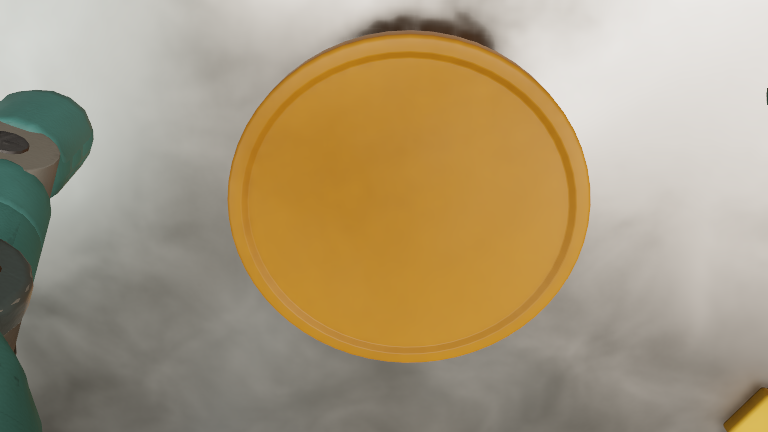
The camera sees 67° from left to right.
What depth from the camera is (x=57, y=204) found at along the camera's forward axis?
0.26m

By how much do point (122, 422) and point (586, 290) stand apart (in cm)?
25.3

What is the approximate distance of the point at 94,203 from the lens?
0.842 ft

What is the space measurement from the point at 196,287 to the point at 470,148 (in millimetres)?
156

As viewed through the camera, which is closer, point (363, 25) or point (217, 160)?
point (363, 25)

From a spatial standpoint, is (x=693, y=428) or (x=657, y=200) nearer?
(x=657, y=200)

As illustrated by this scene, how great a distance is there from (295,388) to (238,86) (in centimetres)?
15.7

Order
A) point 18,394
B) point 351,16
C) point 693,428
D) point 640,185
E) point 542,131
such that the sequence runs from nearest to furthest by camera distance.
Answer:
point 18,394, point 542,131, point 351,16, point 640,185, point 693,428

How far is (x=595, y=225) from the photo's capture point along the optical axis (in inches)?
9.91

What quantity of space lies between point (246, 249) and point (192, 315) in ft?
0.31

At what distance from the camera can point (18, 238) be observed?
9.9cm

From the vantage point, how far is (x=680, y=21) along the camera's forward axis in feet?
0.70

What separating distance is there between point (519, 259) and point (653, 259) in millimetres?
89

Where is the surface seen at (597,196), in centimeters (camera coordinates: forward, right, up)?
(24.6, 9.1, 0.8)

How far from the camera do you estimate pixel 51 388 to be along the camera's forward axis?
306mm

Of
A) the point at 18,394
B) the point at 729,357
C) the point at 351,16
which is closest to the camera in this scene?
the point at 18,394

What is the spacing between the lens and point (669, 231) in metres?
0.25

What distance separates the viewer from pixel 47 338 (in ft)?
0.96

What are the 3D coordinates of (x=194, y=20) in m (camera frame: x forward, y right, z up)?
(0.221, -0.072, 0.075)

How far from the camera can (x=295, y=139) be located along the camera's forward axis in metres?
0.19

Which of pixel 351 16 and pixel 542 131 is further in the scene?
pixel 351 16

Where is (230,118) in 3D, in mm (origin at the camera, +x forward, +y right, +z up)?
(237, -63, 40)

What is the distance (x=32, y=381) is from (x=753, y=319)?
0.36 metres
